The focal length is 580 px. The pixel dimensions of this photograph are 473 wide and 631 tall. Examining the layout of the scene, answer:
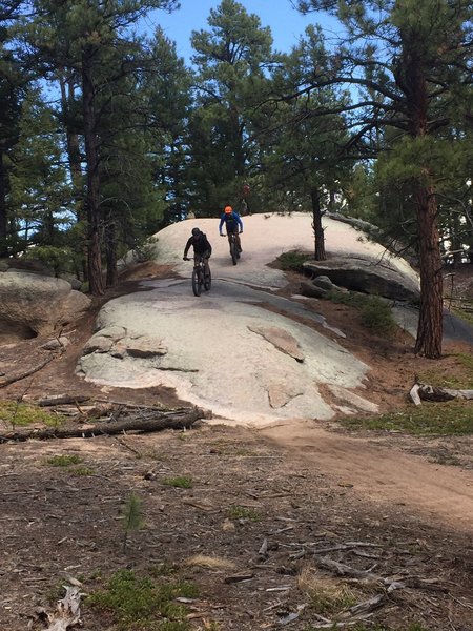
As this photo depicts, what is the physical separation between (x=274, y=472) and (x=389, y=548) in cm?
244

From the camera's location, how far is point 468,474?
6.95m

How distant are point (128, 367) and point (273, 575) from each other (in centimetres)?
886

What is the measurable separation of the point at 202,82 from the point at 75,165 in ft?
59.0

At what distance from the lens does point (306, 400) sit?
11312mm

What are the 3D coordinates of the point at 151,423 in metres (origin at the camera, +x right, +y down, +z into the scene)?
(-1.31, 1.67, 9.05)

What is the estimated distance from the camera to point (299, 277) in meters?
21.6

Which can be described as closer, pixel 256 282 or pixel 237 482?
pixel 237 482

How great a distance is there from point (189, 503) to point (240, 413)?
5192 millimetres

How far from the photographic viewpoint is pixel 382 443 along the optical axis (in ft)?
28.2

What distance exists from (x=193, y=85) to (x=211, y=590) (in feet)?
115

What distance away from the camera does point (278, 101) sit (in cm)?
1523

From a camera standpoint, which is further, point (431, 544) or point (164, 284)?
point (164, 284)

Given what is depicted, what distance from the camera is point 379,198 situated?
52.7 ft

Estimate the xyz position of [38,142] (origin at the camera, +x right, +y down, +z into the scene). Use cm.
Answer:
(-546, -476, 1611)

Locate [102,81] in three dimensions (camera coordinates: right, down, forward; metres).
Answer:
(-4.24, -7.39, 18.48)

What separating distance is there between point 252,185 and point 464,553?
48.4 feet

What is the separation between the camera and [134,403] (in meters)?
10.4

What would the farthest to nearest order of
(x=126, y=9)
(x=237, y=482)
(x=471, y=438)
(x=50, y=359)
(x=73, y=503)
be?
1. (x=126, y=9)
2. (x=50, y=359)
3. (x=471, y=438)
4. (x=237, y=482)
5. (x=73, y=503)

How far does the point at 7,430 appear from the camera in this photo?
27.2ft

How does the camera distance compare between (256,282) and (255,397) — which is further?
(256,282)

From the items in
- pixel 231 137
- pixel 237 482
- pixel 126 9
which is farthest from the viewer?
pixel 231 137

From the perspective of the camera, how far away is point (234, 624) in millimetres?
3207
